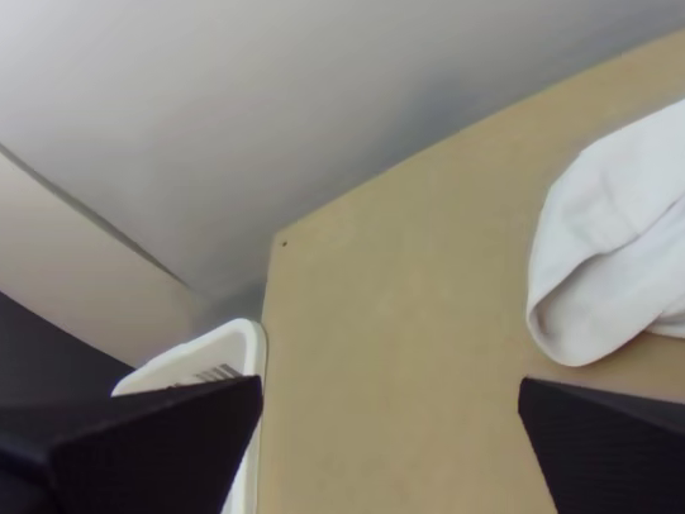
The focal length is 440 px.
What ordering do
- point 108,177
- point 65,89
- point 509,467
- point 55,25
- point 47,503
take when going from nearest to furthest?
1. point 47,503
2. point 509,467
3. point 55,25
4. point 65,89
5. point 108,177

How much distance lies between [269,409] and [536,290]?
0.271 m

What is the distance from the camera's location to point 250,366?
1.382 feet

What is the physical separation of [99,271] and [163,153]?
40.4cm

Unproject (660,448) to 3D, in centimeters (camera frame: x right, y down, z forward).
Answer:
(4.7, 2.9, 4.8)

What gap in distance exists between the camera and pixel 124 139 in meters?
0.603

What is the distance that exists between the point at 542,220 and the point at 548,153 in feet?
0.376

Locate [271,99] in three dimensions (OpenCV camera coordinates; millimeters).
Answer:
(-97, -209, 551)

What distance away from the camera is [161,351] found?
1.131 meters

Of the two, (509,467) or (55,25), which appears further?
(55,25)

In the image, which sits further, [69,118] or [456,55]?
[69,118]

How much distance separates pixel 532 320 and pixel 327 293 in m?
0.229

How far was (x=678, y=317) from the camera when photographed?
19.0 cm

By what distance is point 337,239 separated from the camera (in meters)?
0.461

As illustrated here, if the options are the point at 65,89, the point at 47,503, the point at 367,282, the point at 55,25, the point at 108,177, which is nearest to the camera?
the point at 47,503

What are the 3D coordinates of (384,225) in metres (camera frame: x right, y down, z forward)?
(0.040, -0.030, 0.424)

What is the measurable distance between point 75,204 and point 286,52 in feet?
1.675

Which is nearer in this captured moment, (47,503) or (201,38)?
(47,503)

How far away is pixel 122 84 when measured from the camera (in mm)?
530

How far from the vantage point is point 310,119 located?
1.876 feet

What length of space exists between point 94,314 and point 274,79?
0.832 meters

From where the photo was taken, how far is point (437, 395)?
0.931 ft

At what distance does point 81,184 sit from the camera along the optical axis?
67.5 cm
